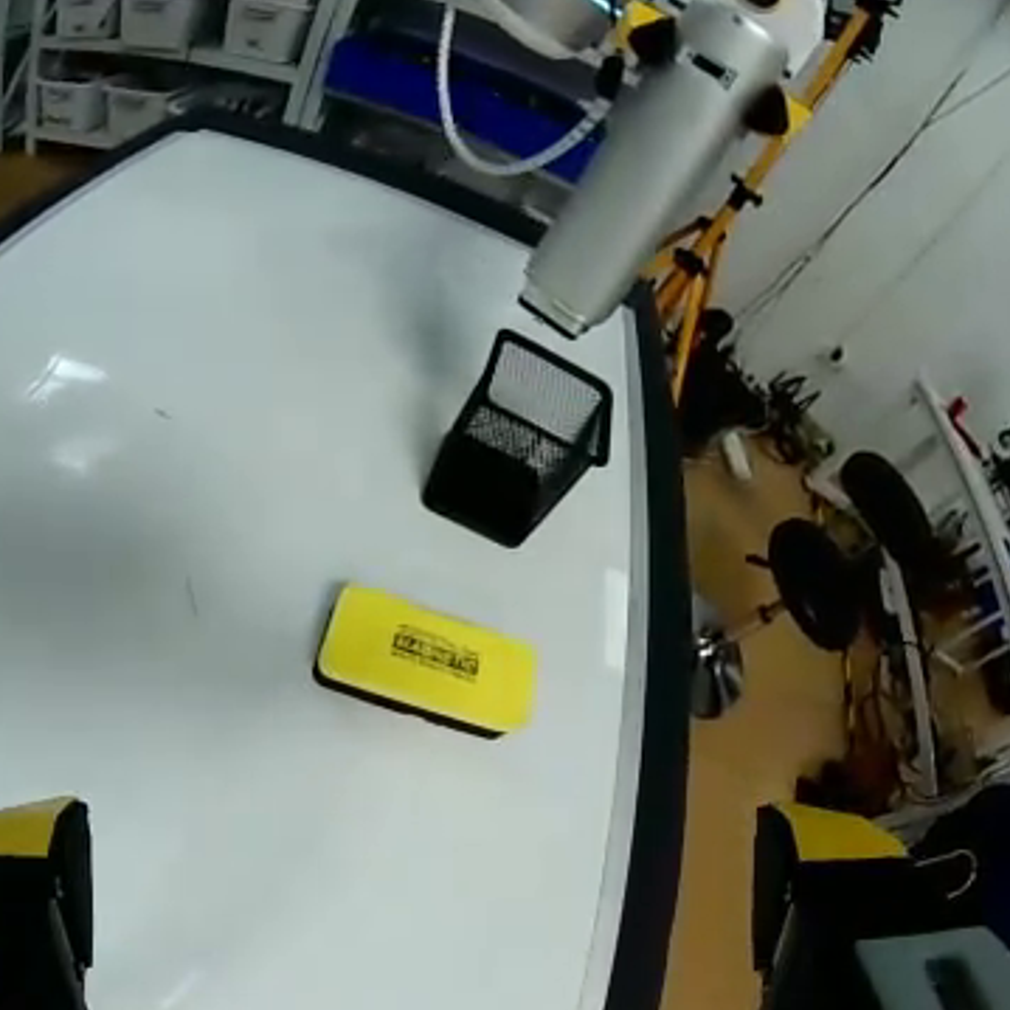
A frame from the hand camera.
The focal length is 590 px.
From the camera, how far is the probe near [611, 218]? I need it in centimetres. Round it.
22cm
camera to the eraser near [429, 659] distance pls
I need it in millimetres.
291mm
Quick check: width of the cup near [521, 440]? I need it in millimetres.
74mm
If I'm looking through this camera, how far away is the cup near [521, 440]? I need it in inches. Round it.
12in
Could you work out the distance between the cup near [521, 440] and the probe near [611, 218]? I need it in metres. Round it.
0.13m
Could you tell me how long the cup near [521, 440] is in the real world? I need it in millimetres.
121mm
